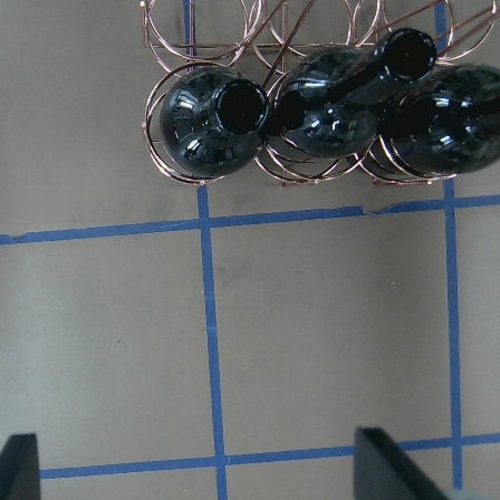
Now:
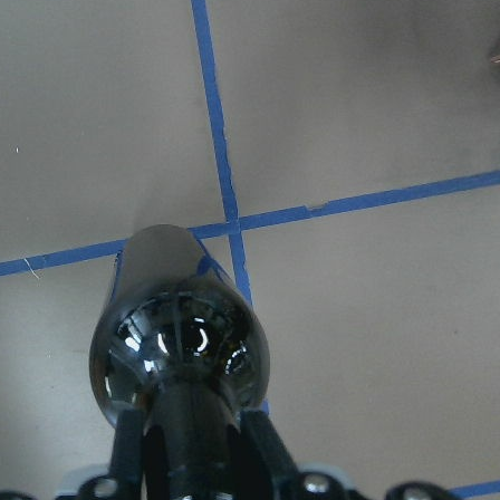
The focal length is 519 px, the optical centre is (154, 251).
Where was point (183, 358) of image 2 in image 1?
moved
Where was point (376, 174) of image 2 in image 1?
[62, 216]
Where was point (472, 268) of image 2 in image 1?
[132, 294]
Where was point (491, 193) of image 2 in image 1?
[148, 239]
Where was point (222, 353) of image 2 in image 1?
moved
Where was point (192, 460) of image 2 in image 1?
moved
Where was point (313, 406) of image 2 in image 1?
[7, 389]
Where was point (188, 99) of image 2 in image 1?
out of view
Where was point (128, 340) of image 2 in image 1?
out of view
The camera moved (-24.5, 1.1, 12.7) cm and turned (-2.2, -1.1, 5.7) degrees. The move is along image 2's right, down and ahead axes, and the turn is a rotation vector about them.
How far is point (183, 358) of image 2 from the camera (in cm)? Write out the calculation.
In image 1: it moved, so can't triangulate
Depth ≈ 17.9 cm
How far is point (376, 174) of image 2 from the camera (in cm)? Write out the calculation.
In image 1: (62, 216)
Lens distortion: small
Without the rotation = (62, 216) rotated by (2.2, 1.1, -5.7) degrees = (68, 205)
Parallax in x = 68 − 376 = -308 px
Pixels from centre = 68 − 154 = -86 px
Depth = (focal length × move right − pixels from centre × move ahead) / parallax = (519 × (-24.5) − (-86) × 12.7) / (-308) = (-12715.5 − (-1092.2)) / (-308) = -11623.3 / (-308) = 37.7 cm
